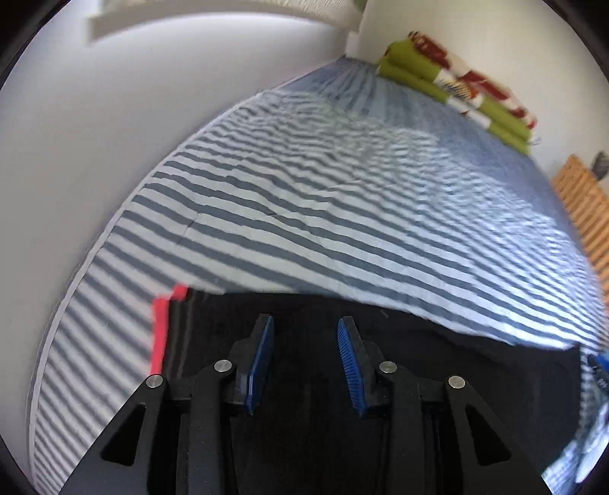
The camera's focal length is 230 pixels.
**Point to a striped bed.**
x=343, y=213

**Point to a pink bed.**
This photo doesn't show any pink bed.

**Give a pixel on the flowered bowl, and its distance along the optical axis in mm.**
There isn't a flowered bowl in this view.

